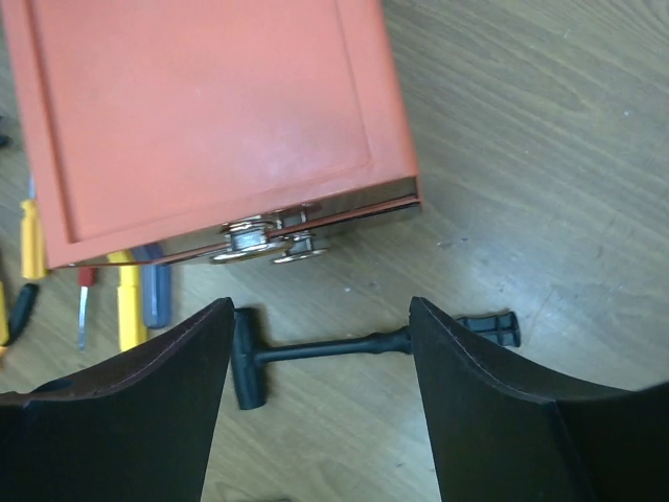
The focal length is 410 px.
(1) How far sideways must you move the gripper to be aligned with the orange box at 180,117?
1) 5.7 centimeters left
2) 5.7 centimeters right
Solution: 1
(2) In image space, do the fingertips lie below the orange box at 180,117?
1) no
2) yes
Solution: 2
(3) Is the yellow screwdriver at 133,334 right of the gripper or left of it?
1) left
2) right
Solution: 1
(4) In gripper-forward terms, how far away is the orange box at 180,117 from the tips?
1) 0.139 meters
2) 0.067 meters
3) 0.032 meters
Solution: 2
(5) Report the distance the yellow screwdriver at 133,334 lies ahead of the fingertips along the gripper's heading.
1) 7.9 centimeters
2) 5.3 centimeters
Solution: 1
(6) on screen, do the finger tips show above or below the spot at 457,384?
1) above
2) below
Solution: 1
